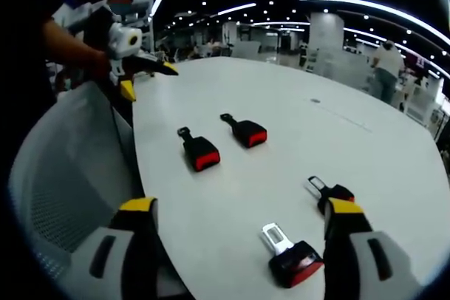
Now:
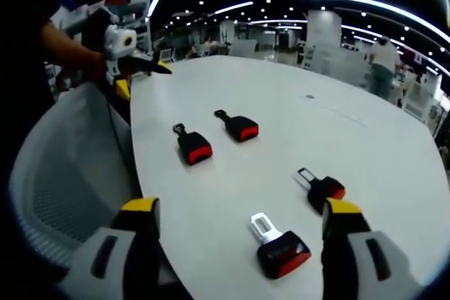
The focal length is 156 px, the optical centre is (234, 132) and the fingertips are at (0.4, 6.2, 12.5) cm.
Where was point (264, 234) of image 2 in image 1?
[276, 245]
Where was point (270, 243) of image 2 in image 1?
[283, 254]
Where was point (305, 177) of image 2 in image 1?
[315, 185]
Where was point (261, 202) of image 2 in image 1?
[271, 210]
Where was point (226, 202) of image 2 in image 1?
[236, 211]
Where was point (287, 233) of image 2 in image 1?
[300, 243]
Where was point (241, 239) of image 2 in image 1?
[252, 249]
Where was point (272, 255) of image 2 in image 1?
[285, 266]
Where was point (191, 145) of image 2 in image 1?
[198, 151]
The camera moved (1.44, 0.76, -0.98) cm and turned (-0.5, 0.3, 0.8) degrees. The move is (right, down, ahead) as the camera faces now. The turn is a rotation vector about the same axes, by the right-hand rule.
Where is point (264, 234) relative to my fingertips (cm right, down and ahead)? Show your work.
Same point in image 1: (276, 245)
Lens distortion: too large to triangulate
Depth ≈ 15.1 cm
Right of the camera ≈ 3.4 cm
Down from the camera ≈ 11.8 cm
Offset = (right, down, depth) − fingertips = (3.4, 11.8, 15.1) − (0.4, 6.2, 12.5) = (3.0, 5.6, 2.6) cm
Between the fingers? no
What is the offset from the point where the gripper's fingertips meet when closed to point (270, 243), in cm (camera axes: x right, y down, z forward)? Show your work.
Same point in image 1: (283, 254)
Lens distortion: too large to triangulate
Depth ≈ 13.1 cm
Right of the camera ≈ 3.8 cm
Down from the camera ≈ 11.7 cm
Offset = (right, down, depth) − fingertips = (3.8, 11.7, 13.1) − (0.4, 6.2, 12.5) = (3.4, 5.5, 0.6) cm
Between the fingers? no
